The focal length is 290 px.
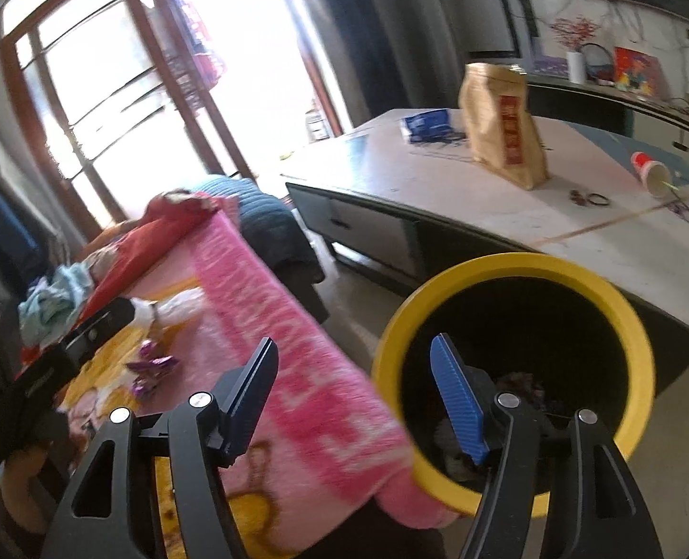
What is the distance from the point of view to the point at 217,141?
4.862 feet

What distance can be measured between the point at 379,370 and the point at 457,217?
1.197ft

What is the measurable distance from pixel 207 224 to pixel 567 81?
6.193ft

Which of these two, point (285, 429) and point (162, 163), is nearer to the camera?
point (285, 429)

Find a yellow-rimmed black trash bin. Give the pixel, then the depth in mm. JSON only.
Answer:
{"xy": [517, 374], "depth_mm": 373}

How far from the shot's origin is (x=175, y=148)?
1.346 metres

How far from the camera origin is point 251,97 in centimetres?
199.4

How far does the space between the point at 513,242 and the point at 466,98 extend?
34.8cm

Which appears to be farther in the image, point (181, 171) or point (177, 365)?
point (181, 171)

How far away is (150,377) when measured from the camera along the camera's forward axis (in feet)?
0.849

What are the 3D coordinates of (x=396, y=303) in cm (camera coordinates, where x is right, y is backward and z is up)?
(17.7, -99.1, -8.3)

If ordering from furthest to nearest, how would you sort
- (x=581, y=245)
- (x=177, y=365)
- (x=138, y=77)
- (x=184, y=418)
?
(x=138, y=77)
(x=581, y=245)
(x=177, y=365)
(x=184, y=418)

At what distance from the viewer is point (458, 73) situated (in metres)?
1.496

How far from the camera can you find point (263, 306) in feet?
0.974

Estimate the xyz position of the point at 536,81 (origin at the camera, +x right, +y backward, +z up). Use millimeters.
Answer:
(1050, -1074, 1087)

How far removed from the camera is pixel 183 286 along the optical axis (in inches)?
15.50

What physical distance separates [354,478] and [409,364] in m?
0.140

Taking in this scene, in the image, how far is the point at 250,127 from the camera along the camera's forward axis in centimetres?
216.6
